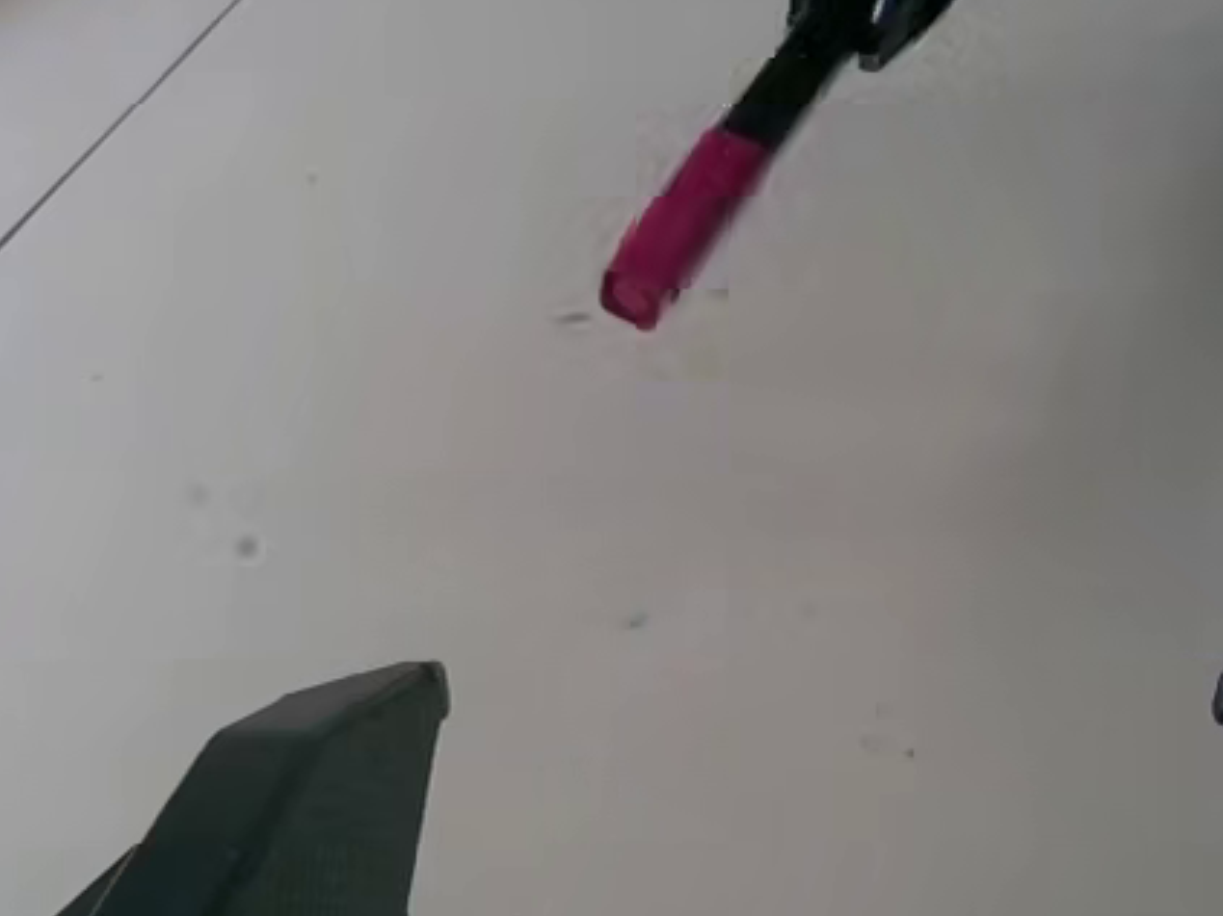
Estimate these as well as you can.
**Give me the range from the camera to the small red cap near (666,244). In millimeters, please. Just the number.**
166

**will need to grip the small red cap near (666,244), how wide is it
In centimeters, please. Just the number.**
1.1

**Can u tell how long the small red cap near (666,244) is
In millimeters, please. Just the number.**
32

